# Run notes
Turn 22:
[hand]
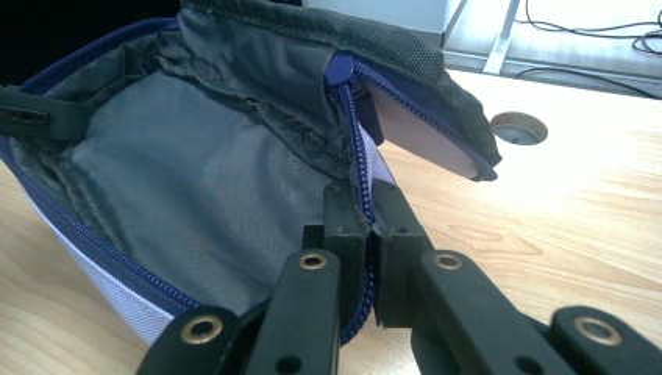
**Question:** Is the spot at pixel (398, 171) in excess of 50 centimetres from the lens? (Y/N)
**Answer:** N

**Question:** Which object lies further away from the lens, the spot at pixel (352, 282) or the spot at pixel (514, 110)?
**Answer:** the spot at pixel (514, 110)

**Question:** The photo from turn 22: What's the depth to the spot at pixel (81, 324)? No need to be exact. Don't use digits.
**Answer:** twenty-three centimetres

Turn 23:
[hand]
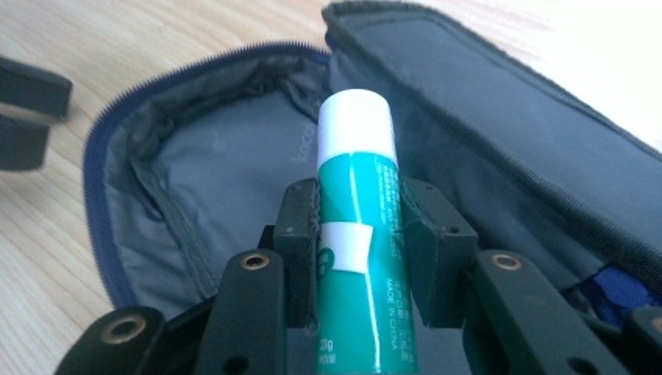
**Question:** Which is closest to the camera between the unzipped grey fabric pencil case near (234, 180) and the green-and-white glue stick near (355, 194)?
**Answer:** the green-and-white glue stick

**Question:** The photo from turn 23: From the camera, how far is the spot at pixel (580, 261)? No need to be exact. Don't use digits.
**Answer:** eleven centimetres

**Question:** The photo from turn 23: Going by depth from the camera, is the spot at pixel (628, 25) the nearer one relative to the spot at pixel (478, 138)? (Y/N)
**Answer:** N

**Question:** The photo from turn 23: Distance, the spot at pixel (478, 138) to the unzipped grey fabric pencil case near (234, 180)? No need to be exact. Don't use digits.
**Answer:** eleven centimetres

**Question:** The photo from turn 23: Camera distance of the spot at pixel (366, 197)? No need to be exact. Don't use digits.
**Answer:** nine centimetres

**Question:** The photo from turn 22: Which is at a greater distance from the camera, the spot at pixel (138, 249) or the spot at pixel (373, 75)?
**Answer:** the spot at pixel (138, 249)

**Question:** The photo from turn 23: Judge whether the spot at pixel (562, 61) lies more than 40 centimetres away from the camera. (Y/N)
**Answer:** N

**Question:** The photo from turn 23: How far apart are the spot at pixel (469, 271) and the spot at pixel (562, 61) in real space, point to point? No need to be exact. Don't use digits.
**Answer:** twenty-two centimetres

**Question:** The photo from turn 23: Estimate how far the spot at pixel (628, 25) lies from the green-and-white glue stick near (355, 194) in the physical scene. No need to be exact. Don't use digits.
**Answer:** twenty-eight centimetres

